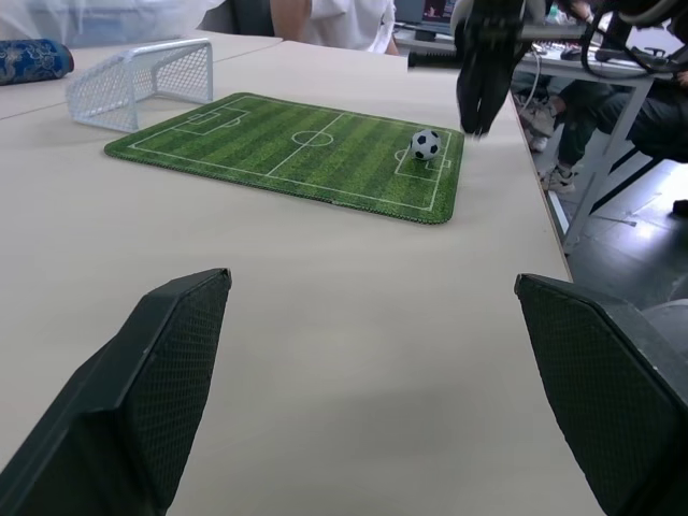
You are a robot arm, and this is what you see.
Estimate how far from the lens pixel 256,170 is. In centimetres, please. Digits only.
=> 27.0
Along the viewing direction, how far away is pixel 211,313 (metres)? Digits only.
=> 0.089
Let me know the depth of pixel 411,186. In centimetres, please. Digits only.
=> 27.0
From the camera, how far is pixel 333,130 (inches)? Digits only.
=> 13.9
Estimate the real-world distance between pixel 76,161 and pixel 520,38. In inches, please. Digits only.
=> 11.5
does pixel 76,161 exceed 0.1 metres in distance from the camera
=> yes
